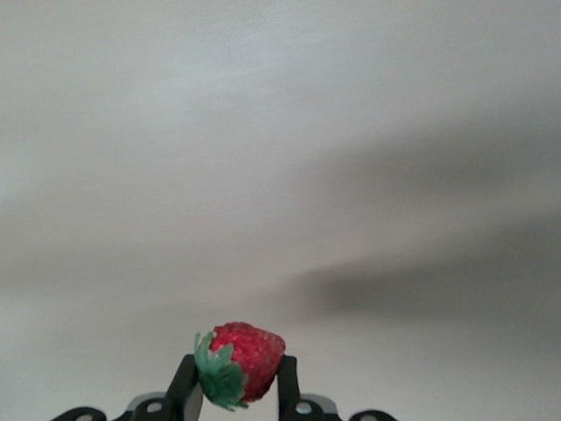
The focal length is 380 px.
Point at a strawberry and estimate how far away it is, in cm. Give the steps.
Location: (238, 356)
Opposite edges: (217, 404), (247, 324)
Size in pixels = √((247 − 217)² + (404 − 324)²) = 85 px
True size ≈ 3.1 cm
Distance = focal length × true size ÷ size in pixels = 380 × 3.1 ÷ 85 = 13.9 cm
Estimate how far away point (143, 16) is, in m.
0.213
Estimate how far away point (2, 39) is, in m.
0.237
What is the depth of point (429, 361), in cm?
23.7
